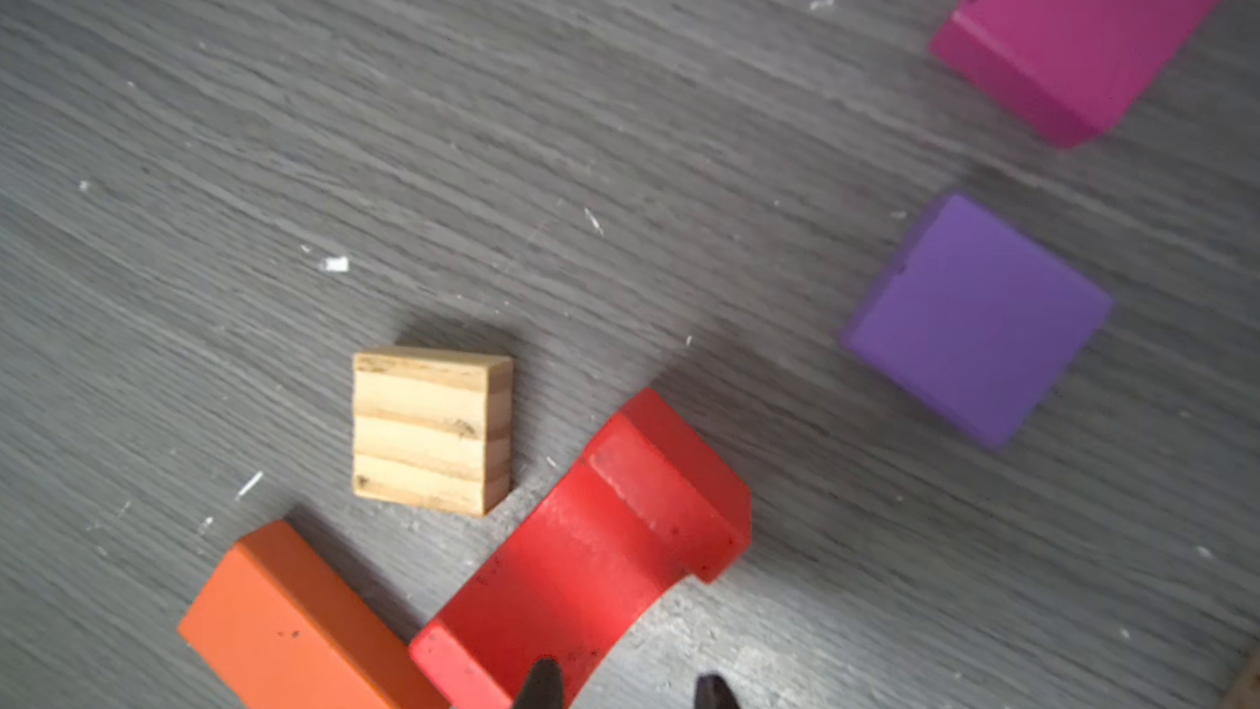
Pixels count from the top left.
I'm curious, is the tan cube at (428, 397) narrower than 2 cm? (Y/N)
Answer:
N
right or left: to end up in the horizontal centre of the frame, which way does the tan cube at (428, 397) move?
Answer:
Right
